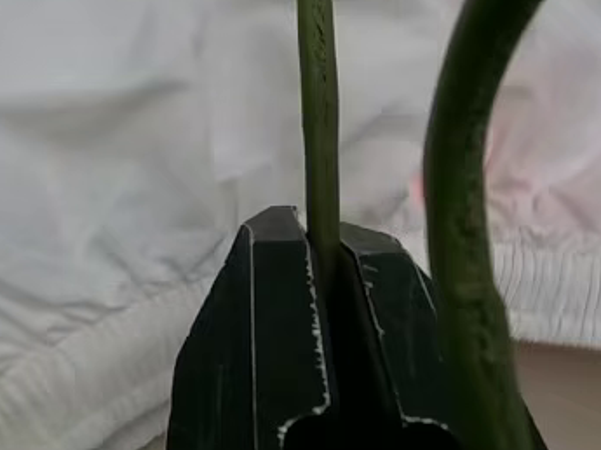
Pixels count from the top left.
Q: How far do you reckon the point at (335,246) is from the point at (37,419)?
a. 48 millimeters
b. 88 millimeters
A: b
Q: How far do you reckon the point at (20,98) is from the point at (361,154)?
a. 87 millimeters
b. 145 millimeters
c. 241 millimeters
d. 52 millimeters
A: a
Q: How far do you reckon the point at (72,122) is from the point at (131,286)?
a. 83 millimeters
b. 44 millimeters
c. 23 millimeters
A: b
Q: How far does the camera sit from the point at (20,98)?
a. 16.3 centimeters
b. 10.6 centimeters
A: a
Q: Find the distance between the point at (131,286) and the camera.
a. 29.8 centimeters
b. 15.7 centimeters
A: b
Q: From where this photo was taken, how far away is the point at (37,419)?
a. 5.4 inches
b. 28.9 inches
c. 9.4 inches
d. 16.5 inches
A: a
